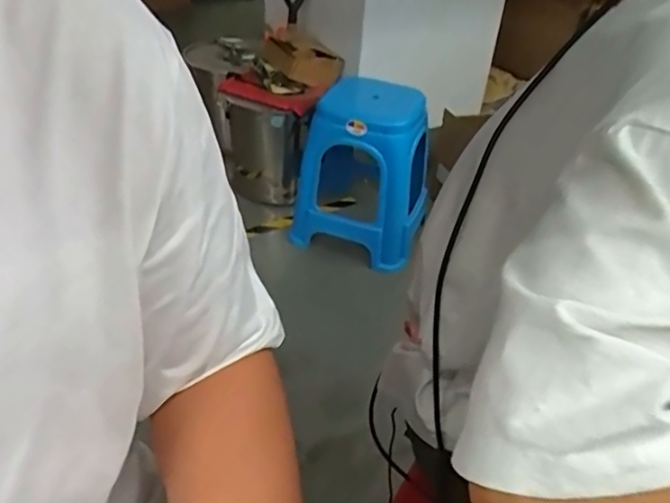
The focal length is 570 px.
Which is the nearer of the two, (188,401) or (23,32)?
(23,32)

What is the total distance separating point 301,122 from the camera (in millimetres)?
1778

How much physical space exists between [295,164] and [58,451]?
1643 millimetres

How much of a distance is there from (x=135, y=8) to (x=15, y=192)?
0.101 meters

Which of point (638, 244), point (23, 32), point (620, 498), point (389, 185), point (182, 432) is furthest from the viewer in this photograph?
point (389, 185)

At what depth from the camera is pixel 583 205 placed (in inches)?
11.68

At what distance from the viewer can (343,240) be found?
5.544ft

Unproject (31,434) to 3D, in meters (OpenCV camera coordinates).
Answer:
(-0.134, 0.081, 0.252)

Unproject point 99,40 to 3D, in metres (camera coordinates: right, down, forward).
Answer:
(-0.096, -0.086, 0.234)

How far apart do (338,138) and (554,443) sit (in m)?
1.395

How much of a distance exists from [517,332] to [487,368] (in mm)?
24

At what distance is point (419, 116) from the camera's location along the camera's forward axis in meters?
1.588

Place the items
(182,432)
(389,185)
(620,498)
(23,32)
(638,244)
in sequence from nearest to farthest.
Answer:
(23,32), (620,498), (638,244), (182,432), (389,185)

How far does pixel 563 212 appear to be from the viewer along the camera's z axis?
0.319 m

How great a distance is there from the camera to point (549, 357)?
0.856ft

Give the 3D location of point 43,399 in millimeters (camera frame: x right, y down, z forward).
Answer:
(-128, 65, 251)

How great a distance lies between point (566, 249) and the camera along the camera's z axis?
11.33 inches

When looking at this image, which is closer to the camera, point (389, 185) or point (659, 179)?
point (659, 179)

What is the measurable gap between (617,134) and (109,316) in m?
0.270

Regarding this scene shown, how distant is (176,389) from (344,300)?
1.271 metres

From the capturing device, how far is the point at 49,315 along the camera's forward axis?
237 mm

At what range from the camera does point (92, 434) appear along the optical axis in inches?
11.33

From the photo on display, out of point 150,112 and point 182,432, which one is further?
point 182,432
